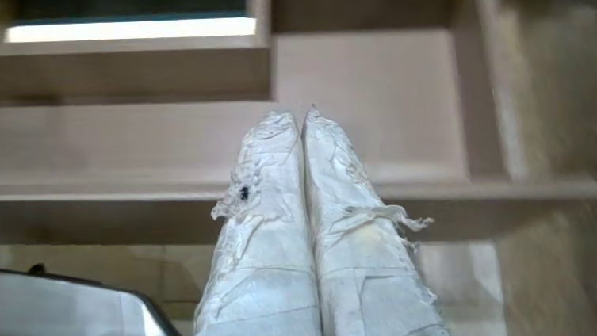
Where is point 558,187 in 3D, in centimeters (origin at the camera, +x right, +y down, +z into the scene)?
(21.8, 1.6, 44.7)

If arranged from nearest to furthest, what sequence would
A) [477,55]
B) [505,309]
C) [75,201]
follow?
[75,201] → [477,55] → [505,309]

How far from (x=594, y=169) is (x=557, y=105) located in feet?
0.359

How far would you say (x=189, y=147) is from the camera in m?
0.670

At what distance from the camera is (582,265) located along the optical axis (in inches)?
24.67

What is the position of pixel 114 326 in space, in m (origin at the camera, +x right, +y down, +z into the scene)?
(-0.227, 0.195, 0.610)

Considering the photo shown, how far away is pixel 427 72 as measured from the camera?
703 mm

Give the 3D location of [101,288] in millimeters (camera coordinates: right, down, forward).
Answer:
(-248, 153, 622)

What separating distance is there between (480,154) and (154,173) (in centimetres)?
40.7

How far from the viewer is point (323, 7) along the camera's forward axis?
73.6 centimetres

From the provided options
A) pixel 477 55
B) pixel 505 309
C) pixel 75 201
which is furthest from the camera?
pixel 505 309

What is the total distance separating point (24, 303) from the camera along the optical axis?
0.615m

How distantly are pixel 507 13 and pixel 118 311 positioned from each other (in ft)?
2.280

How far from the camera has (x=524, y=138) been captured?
768mm

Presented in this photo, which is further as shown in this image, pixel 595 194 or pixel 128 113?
pixel 128 113

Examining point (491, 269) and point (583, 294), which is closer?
point (583, 294)

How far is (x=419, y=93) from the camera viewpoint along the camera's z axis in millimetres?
693

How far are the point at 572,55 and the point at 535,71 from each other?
9.5cm

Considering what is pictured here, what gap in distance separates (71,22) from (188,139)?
301mm

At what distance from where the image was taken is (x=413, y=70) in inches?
27.71

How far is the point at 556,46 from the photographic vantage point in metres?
0.669

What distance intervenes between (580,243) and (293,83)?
0.403 m

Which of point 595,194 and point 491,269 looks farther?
point 491,269
